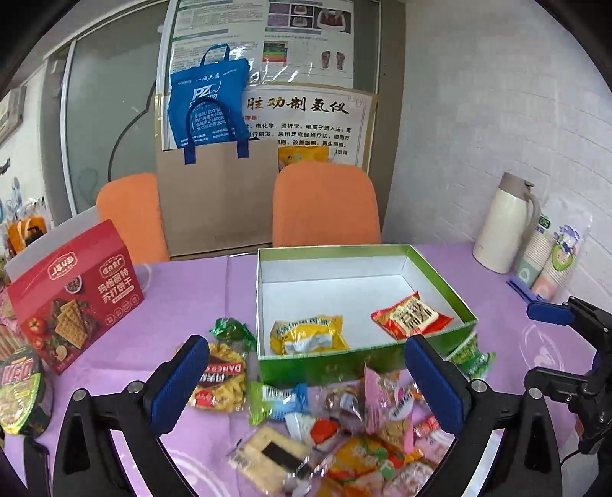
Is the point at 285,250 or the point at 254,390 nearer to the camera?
the point at 254,390

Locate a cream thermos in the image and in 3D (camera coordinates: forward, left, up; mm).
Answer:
(501, 226), at (429, -480, 106)

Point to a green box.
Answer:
(333, 369)

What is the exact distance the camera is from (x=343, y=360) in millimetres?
221

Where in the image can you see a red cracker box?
(73, 294)

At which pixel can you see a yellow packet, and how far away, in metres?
[306,337], 0.246 metres

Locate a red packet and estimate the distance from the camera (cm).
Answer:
(411,315), 29.9 cm

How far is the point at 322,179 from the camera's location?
710 mm

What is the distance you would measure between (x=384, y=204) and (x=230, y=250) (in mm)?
809

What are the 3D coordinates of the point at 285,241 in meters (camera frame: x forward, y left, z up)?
(0.722, 0.067, 0.085)

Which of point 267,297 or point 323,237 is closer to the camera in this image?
point 267,297

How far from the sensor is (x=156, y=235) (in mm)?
719

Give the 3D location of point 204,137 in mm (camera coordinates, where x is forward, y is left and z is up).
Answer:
(709, 380, 482)

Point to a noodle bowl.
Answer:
[23,394]

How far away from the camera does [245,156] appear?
2.263 feet

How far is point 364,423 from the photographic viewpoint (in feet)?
0.576

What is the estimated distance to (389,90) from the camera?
0.804 meters

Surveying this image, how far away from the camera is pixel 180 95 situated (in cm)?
59.0

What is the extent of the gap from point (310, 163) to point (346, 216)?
0.696 feet

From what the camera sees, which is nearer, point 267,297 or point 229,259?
point 267,297

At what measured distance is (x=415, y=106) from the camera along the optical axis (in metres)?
0.764

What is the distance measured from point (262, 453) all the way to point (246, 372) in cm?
9.4

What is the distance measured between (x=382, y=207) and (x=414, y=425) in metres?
1.128
